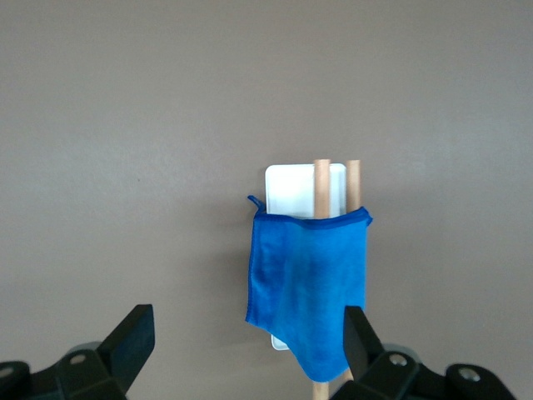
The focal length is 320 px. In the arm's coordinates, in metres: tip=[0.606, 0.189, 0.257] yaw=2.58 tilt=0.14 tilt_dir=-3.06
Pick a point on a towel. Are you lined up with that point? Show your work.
Towel: pixel (308, 262)
Going straight down, the gripper lands at: (239, 250)
Offset right in the picture: about 0.061 m
Offset up in the picture: about 0.006 m (as if seen from straight overhead; perspective puts the point's pixel below the landing spot)
Picture right, in the arm's axes = (cos(yaw), sin(yaw)) = (cos(2.58), sin(2.58)) = (-0.846, 0.533)
Picture up, in the arm's axes = (-sin(yaw), cos(yaw)) = (-0.533, -0.846)
Move = offset right * picture right + offset up * picture up = 0.061 * (-0.846, 0.533) + 0.006 * (-0.533, -0.846) = (-0.055, 0.027) m
Target = tip + move = (0.606, 0.189) + (-0.055, 0.027) = (0.551, 0.216) m
Distance to move = sqrt((-0.055)^2 + 0.027^2) = 0.061 m
Lined up (within 0.02 m)? 0.061 >= 0.02, so no
